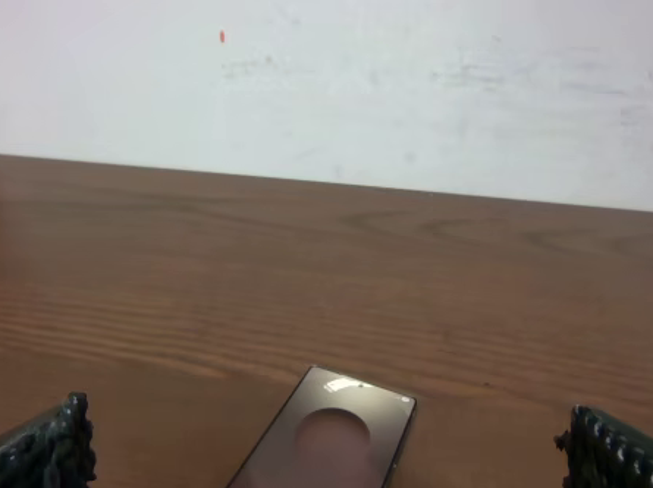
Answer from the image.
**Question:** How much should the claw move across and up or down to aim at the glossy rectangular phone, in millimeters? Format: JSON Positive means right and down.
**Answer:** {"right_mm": -16, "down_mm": 145}

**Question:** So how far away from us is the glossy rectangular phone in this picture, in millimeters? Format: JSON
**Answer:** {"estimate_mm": 257}

